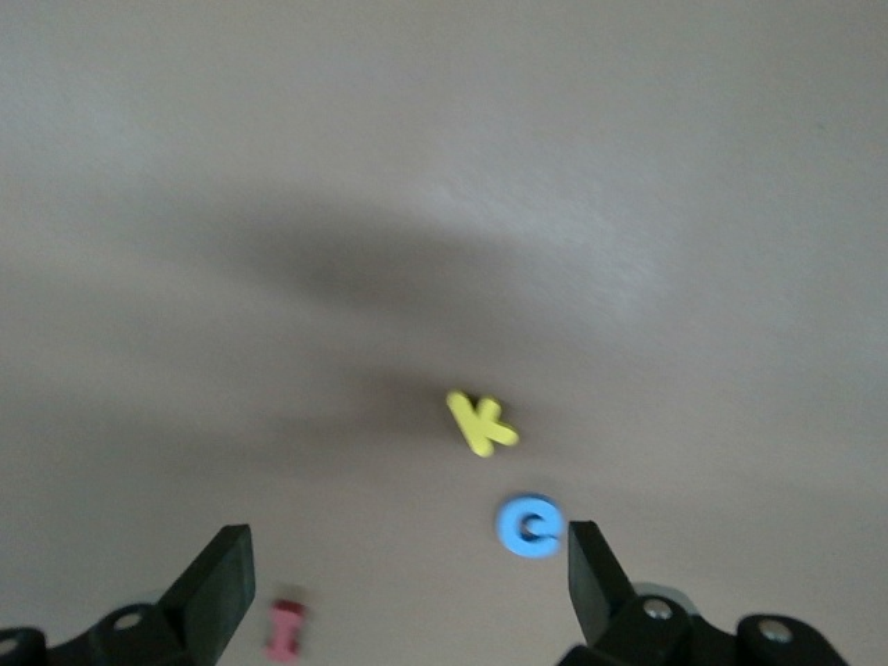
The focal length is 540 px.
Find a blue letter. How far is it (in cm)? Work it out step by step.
Location: (527, 527)
Edge pixels: (530, 494), (530, 558)
Size in pixels = 558 - 494 = 64 px
Physical size ≈ 3.3 cm
Distance = focal length * physical size / size in pixels = 540 * 3.3 / 64 = 27.8 cm
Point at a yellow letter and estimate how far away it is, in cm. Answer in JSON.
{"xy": [482, 422], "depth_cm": 25.7}
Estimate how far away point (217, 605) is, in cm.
12.5
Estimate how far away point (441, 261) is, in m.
0.251
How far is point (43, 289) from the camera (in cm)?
25.9
